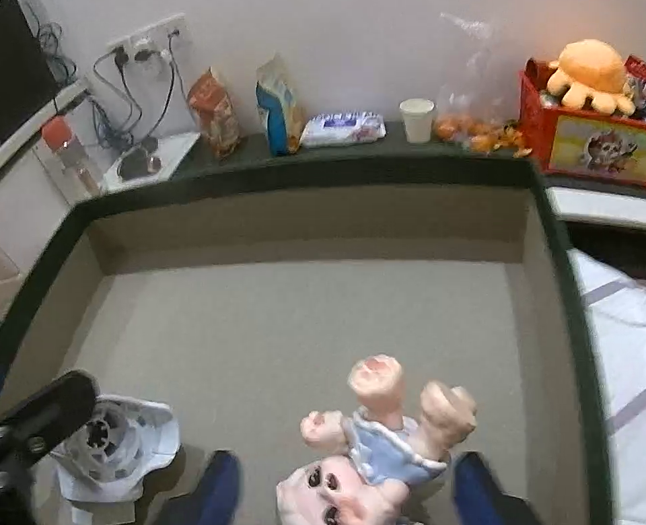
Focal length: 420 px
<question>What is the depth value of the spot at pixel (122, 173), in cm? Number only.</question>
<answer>99.6</answer>
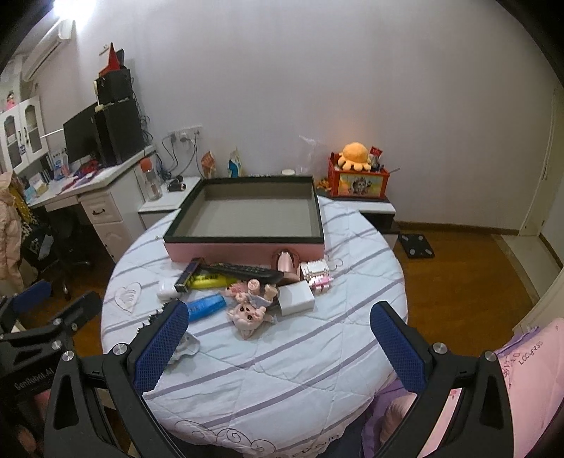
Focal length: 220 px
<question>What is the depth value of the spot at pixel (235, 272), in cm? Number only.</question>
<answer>30.3</answer>
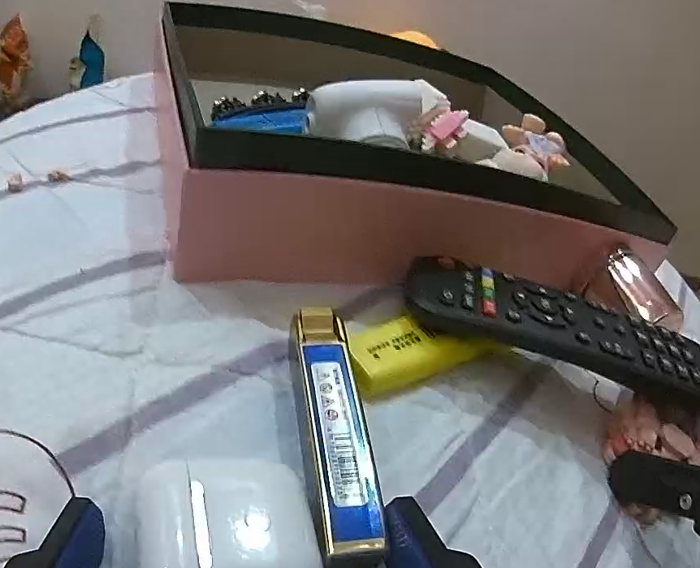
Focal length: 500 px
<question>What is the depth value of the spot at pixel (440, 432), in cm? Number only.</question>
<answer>15.8</answer>
